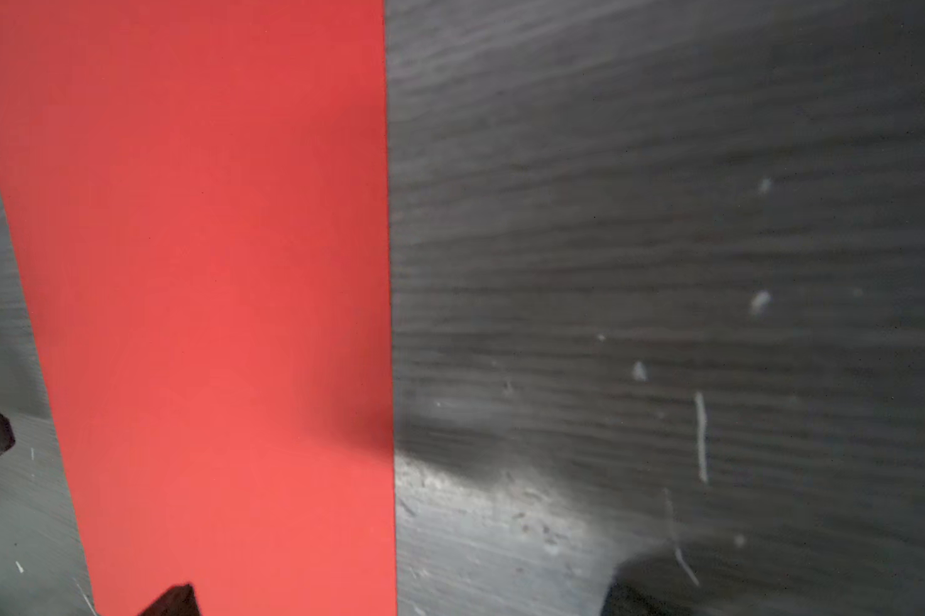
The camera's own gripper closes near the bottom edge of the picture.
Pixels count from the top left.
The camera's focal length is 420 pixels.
Q1. Work out how far left or right the red paper seen at (x=186, y=112) is from the claw.
A1. left: 6.6 cm

Q2. Tell me whether the red paper seen at (x=186, y=112) is above or below the gripper axis in the wrist view, and how far.
A2. up: 9.5 cm

Q3. Along the approach direction, how far must the gripper still advance to reach the red paper seen at (x=186, y=112)?
A3. roughly 7.8 cm

